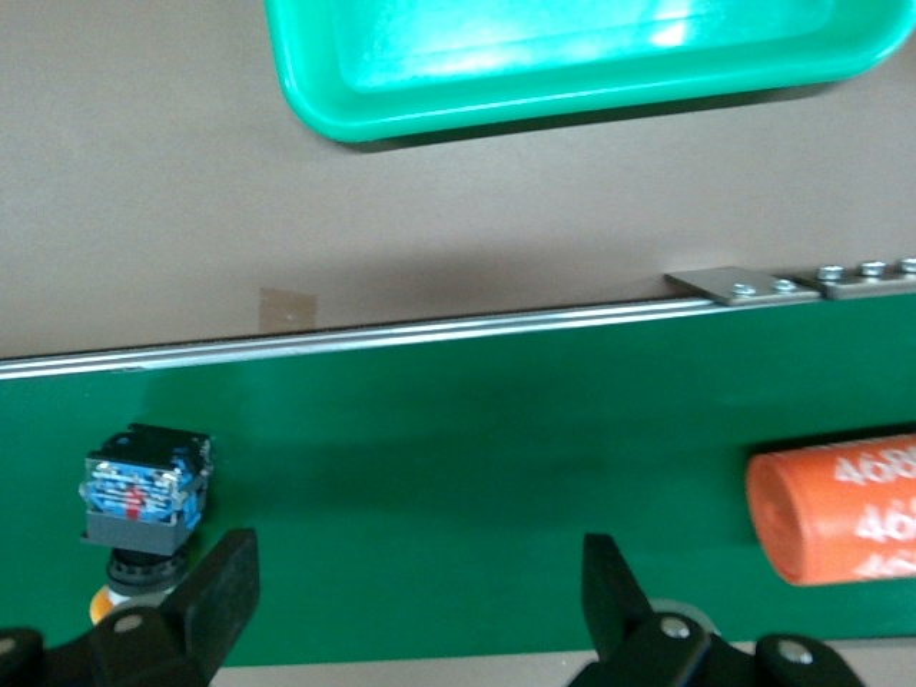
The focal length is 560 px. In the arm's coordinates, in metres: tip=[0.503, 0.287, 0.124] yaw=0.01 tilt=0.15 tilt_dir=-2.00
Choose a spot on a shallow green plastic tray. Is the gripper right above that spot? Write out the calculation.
Shallow green plastic tray: pixel (369, 70)
Spot straight below the gripper: (441, 460)
Error right in the picture ~ -0.033 m
Error up in the picture ~ 0.156 m
Picture right, in the arm's axes = (cos(yaw), sin(yaw)) = (cos(0.01), sin(0.01)) = (1.000, 0.010)
Picture up, in the arm's axes = (-sin(yaw), cos(yaw)) = (-0.010, 1.000)
Move = error right * picture right + error up * picture up = -0.033 * (1.000, 0.010) + 0.156 * (-0.010, 1.000) = (-0.035, 0.156) m
New position = tip + move = (0.503, 0.287) + (-0.035, 0.156) = (0.468, 0.443) m
Length of the move = sqrt((-0.035)**2 + 0.156**2) = 0.160 m
Lined up (within 0.02 m)? 0.160 >= 0.02, so no
